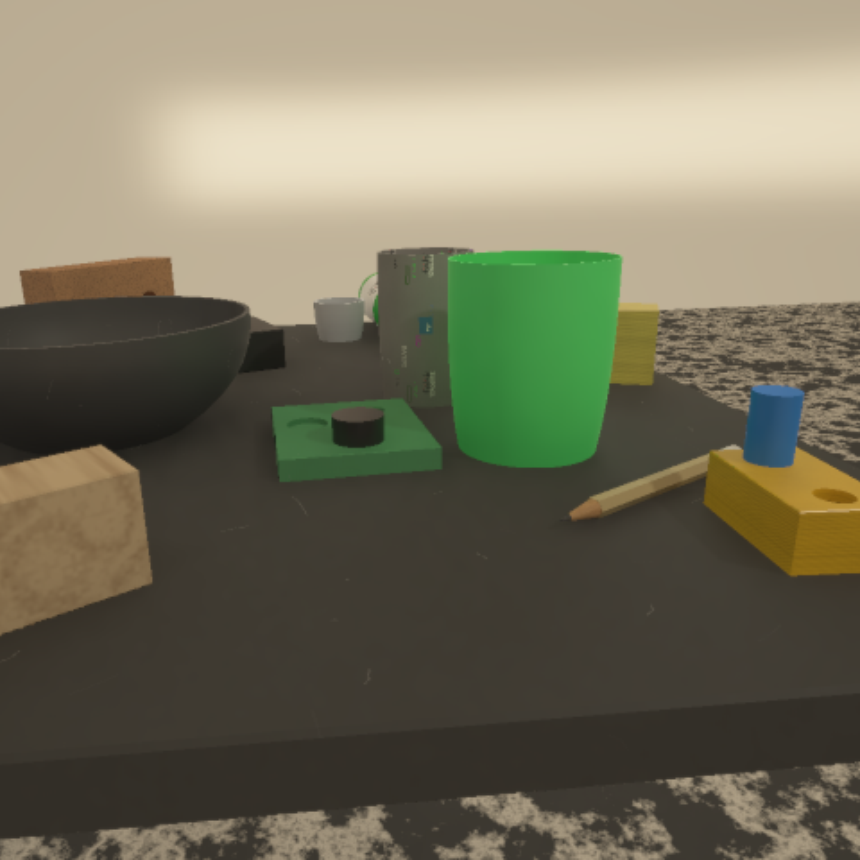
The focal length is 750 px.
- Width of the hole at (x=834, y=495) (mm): 16
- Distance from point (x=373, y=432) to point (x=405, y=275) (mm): 144
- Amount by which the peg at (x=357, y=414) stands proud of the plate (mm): 15
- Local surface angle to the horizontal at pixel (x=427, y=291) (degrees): 90
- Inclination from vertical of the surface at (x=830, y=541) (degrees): 0
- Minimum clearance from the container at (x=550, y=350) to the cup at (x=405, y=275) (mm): 48
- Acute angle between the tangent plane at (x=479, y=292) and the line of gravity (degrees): 0
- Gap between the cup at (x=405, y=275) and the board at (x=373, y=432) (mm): 23
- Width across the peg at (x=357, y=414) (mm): 30
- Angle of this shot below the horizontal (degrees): 18
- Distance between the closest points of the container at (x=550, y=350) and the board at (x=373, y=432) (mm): 17
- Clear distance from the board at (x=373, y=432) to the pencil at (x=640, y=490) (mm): 89
